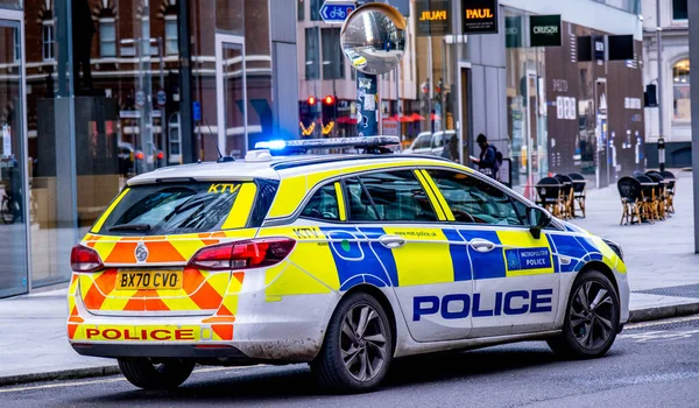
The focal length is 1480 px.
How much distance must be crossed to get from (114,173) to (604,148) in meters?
29.2

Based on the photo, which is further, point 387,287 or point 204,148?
point 204,148

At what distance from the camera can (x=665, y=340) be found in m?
12.0

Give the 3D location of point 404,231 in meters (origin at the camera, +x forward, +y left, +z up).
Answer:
(9.59, -0.36, -0.18)

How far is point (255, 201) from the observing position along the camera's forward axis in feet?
29.4

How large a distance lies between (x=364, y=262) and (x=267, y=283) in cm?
76

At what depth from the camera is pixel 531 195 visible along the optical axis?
37.5 m

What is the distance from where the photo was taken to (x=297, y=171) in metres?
9.27

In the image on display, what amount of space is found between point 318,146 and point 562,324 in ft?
7.69

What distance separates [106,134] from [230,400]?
10574 mm

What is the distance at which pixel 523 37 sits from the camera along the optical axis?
116 ft

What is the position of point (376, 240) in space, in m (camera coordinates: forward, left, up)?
(9.36, -0.17, -0.23)

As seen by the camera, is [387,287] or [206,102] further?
[206,102]

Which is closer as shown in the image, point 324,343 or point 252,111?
point 324,343

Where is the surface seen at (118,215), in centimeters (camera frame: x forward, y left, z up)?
(941, 147, -7)

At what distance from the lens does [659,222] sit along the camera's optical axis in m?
30.5

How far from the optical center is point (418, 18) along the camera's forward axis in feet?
94.4

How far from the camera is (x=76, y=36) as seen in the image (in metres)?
18.8

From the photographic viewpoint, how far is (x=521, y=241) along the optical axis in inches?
411

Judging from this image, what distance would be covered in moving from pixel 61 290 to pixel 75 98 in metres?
2.47

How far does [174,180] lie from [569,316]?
3236 millimetres
